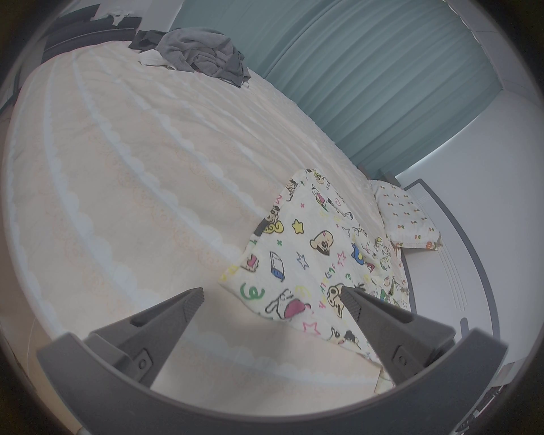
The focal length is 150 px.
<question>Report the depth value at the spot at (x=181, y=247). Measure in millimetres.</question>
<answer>116 mm</answer>
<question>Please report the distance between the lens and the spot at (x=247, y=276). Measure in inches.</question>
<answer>5.4 in</answer>
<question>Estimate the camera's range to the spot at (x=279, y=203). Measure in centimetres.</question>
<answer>22.4 cm</answer>
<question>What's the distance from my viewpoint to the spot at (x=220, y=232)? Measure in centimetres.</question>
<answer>14.6 cm</answer>
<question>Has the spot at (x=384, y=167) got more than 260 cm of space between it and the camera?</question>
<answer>no</answer>
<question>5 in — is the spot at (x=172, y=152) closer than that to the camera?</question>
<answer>no</answer>
